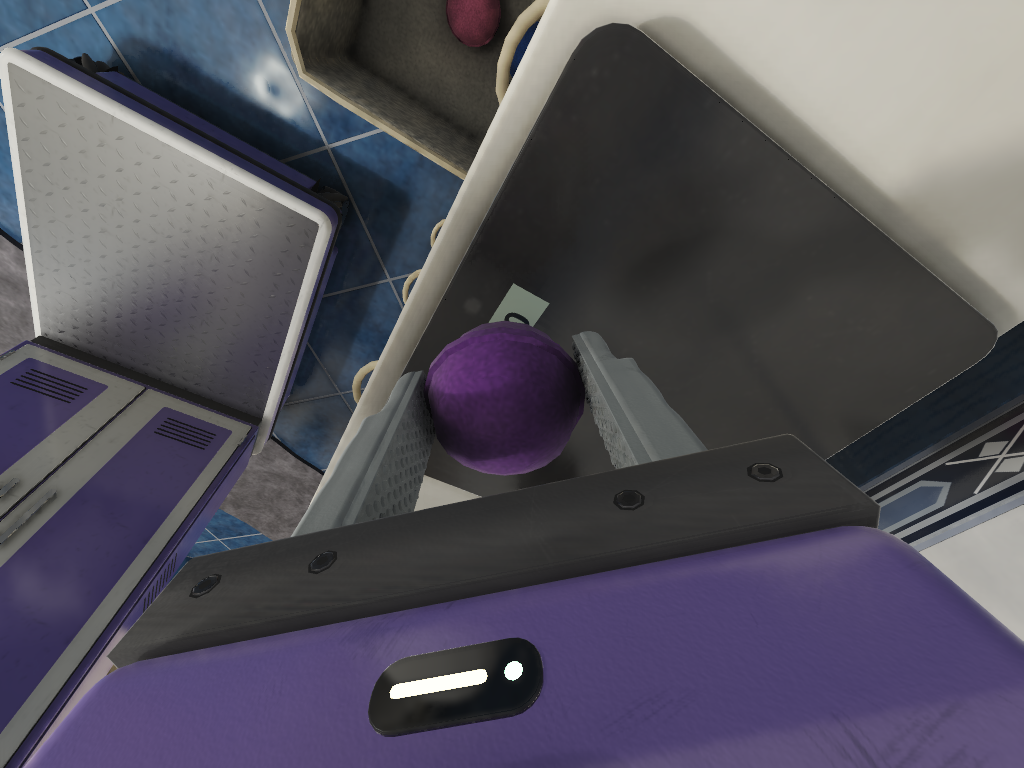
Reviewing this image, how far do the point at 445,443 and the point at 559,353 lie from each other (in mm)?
53

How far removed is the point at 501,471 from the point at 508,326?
0.054 m

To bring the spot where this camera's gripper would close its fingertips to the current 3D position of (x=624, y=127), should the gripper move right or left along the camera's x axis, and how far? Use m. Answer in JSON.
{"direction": "right", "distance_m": 0.054}

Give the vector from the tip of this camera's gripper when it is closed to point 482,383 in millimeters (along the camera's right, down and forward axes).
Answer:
(-6, 2, -42)

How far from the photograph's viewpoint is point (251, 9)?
0.756 metres

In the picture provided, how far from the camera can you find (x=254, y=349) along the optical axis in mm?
972

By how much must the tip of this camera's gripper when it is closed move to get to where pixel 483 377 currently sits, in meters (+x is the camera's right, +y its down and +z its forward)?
(-0.006, 0.000, -0.042)

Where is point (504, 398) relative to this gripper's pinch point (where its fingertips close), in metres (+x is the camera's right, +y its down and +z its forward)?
(0.001, 0.007, -0.043)

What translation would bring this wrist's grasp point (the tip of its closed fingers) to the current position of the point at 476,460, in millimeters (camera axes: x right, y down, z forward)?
(-9, 30, -32)

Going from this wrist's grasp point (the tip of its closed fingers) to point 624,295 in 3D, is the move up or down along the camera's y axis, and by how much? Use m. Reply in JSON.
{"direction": "up", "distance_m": 0.047}

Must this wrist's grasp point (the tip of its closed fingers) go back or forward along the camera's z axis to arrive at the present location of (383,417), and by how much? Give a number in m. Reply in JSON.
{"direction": "back", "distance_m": 0.041}

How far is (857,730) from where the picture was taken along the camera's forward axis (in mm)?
36

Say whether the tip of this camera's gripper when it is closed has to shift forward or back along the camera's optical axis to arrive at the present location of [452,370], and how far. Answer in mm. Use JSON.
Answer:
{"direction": "back", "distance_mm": 34}

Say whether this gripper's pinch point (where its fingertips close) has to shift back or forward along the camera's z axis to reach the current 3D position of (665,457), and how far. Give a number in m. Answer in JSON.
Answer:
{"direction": "back", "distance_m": 0.095}

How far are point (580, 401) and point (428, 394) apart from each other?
0.194ft

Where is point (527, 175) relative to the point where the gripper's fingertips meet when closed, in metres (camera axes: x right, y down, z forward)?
(0.011, -0.097, 0.021)

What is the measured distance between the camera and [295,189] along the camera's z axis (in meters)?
0.803

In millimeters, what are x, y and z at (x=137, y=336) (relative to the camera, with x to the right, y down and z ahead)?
(-832, -106, 960)

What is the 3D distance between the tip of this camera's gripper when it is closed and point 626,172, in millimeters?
115

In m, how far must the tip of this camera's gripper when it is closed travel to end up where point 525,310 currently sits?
0.077
